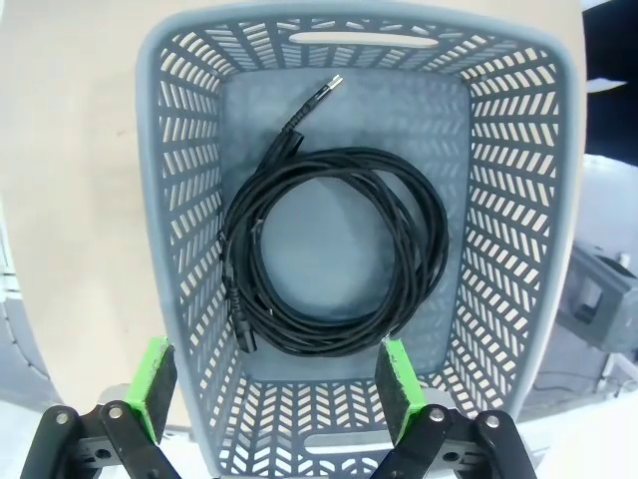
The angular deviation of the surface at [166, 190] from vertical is 2 deg.
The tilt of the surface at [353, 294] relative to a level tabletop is 1 deg.
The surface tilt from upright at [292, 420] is 3 deg.
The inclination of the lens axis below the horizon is 73 deg.
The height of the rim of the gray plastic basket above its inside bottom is 12.3cm.
